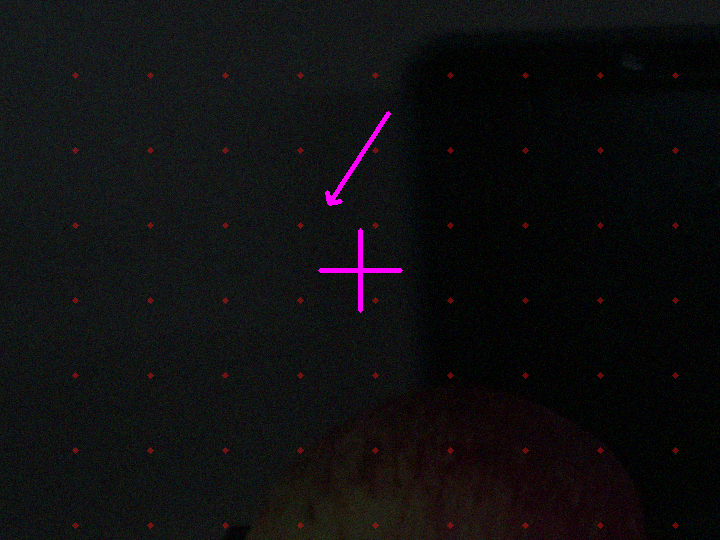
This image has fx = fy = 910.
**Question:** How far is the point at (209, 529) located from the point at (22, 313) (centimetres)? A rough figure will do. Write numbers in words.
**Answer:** Eleven centimetres

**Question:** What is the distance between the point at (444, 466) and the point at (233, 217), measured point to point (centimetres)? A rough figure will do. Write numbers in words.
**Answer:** Twenty-two centimetres

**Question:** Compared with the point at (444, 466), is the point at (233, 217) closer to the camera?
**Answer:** Nope

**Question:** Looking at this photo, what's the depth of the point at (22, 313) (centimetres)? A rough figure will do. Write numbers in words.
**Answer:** Thirty-six centimetres

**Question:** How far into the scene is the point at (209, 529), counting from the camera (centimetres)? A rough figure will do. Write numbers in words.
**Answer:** Thirty-seven centimetres

